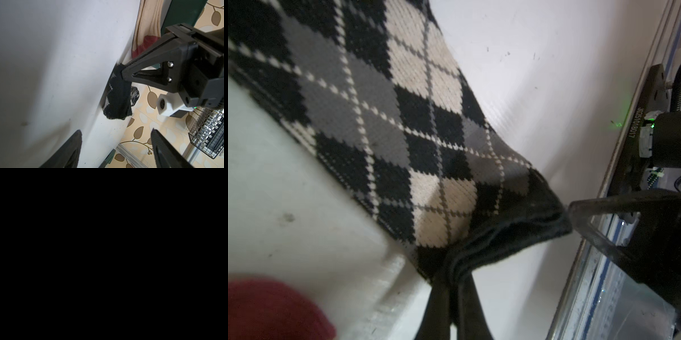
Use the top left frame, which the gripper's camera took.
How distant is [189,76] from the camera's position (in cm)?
10.4

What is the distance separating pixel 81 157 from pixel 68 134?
0.104 m

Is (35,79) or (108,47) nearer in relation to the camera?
(35,79)

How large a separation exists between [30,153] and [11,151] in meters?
0.019

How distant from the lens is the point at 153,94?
658 millimetres

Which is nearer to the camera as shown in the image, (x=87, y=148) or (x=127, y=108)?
(x=127, y=108)

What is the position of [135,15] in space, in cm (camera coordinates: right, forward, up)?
(3.4, 13.1, 9.2)

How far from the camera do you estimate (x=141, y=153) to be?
693mm

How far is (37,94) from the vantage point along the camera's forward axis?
0.070 m

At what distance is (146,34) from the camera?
176 mm

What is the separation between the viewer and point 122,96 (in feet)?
0.452

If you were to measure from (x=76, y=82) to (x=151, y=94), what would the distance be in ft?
2.156

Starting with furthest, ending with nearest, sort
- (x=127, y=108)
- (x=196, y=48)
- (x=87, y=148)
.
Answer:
1. (x=87, y=148)
2. (x=127, y=108)
3. (x=196, y=48)

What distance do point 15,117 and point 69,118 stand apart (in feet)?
0.168

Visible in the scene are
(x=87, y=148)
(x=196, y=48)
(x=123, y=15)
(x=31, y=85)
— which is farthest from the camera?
(x=87, y=148)

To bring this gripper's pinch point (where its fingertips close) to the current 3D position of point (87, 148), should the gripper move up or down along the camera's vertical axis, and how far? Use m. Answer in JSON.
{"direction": "down", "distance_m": 0.074}

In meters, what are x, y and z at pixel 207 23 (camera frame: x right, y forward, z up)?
(0.574, 0.527, 0.339)

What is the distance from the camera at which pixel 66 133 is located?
0.117 metres

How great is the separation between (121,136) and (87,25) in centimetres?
70.8

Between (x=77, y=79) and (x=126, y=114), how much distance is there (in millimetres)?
81

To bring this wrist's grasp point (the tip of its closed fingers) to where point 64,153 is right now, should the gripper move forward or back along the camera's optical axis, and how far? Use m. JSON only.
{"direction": "back", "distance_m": 0.029}

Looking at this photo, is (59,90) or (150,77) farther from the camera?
(150,77)

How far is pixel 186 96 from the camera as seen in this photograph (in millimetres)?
109

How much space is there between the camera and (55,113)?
3.56 inches

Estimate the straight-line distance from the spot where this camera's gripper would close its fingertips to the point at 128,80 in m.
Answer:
0.074

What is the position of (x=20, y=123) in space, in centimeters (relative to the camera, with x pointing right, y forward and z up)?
(-6.3, 6.9, -2.5)

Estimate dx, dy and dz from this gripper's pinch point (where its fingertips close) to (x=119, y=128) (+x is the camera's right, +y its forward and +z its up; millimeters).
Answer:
(30, 336, -140)
